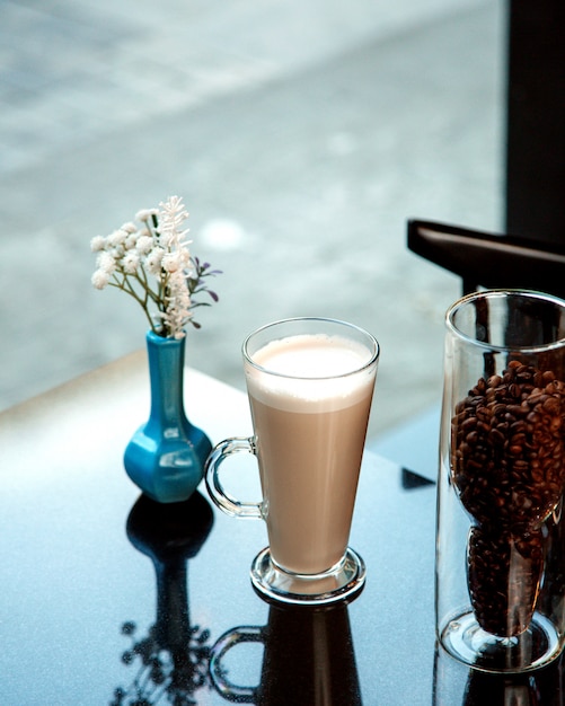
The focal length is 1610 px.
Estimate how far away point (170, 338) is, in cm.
97.0
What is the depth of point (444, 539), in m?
0.851
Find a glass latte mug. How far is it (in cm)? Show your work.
Pixel: (305, 453)
Endpoints: (298, 602), (309, 318)
Apparent span = √((309 − 298)² + (602 − 318)²) = 284 px
True span ≈ 15.8 cm
Depth = focal length × true span ÷ apparent span = 1610 × 15.8 ÷ 284 = 89.6 cm
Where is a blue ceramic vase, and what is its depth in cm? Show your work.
Pixel: (167, 431)
Endpoints: (165, 338), (167, 501)
Apparent span = √((167 − 165)² + (501 − 338)²) = 163 px
True span ≈ 10.0 cm
Depth = focal length × true span ÷ apparent span = 1610 × 10.0 ÷ 163 = 98.8 cm
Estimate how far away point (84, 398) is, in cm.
111.8
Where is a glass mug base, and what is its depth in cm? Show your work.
Pixel: (308, 583)
Endpoints: (252, 581), (364, 581)
Apparent span = 364 − 252 = 112 px
True span ≈ 6.4 cm
Depth = focal length × true span ÷ apparent span = 1610 × 6.4 ÷ 112 = 92.0 cm
